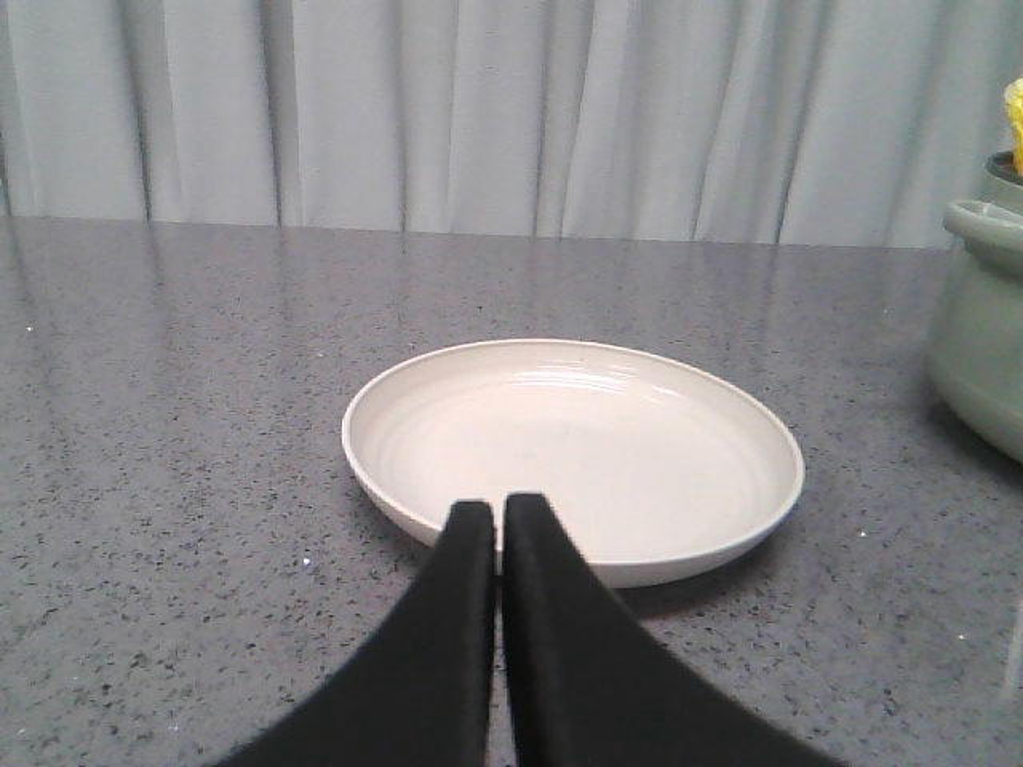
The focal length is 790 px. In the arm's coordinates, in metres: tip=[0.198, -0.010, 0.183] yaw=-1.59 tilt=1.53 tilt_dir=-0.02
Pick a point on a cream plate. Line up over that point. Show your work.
Cream plate: at (662, 467)
Going straight down, the gripper lands: below the image
Offset right in the image ≈ 0.089 m
Offset up in the image ≈ 0.215 m
Image right, in the arm's axes = (cos(yaw), sin(yaw)) = (cos(-1.59), sin(-1.59)) = (-0.019, -1.000)
Image up, in the arm's axes = (-sin(yaw), cos(yaw)) = (1.000, -0.019)
Move = offset right · image right + offset up · image up = 0.089 · (-0.019, -1.000) + 0.215 · (1.000, -0.019) = (0.213, -0.093) m
Goal = tip + move = (0.198, -0.010) + (0.213, -0.093) = (0.411, -0.103) m
Length of the move = √(0.213² + (-0.093)²) = 0.232 m
Lined up before the move (within 0.02 m)? 0.232 ≥ 0.02, so no
